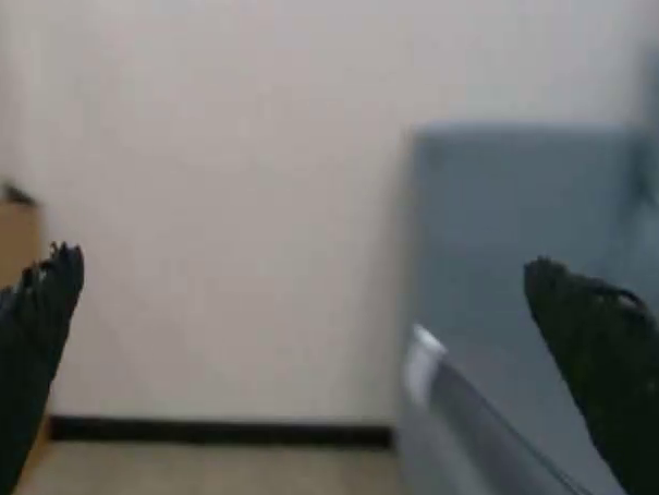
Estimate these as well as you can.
Point (569,189) and point (83,226): distance?
A. 0.467 m
B. 1.021 m
-> B
Give me the range from the camera to point (177,383).
A. 1.212 m
B. 2.151 m
-> A
Depth to point (101,19), please.
A. 0.606 m
B. 1.120 m
-> B
Point (177,383) to point (240,278), how far?
A. 0.241 m
B. 0.354 m
-> A
What's the z-distance of point (240,278) from the camera?
A. 1.210 m
B. 0.825 m
-> A
Find the real distance, not the image one, between point (398,459) and point (101,19).
A. 1.427 m
B. 0.985 m
-> B
